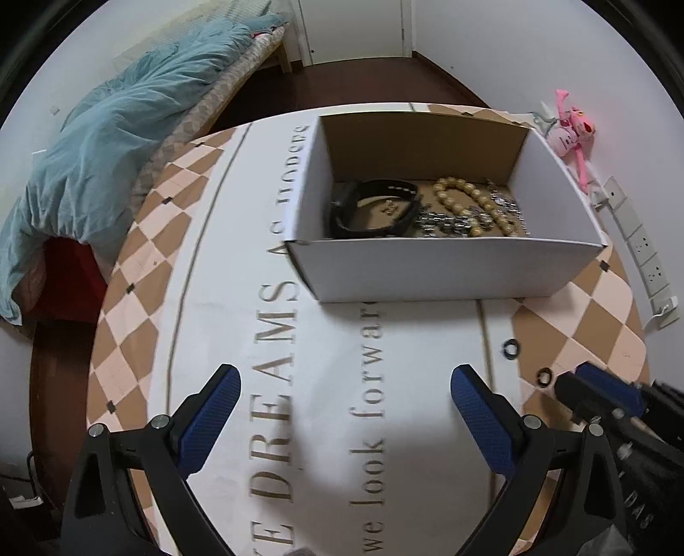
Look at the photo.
Operator: Which one's further back, the point at (220, 124) or the point at (423, 412)?
Robot: The point at (220, 124) lies farther out.
Operator: So how far away from us is the point at (477, 245) in this picture in millimetres? Roughly is fine.
Robot: About 105mm from the camera.
Operator: How far is the point at (442, 107) from me, looking through this camera in millimetres? Roughly is fine.
Robot: Roughly 280mm from the viewpoint.
Operator: how far away is the point at (186, 285) from the camera in this shot
In millimetres, please. Roughly is fine.
Robot: Estimated at 194mm.
Operator: Please report the distance between the lens and the point at (132, 314). In millimetres, please. Roughly is fine.
Robot: Around 189mm.
Operator: How far away does the point at (441, 80) sit from the point where this was shot in millimetres? Roughly is fine.
Robot: It's roughly 1266mm from the lens.
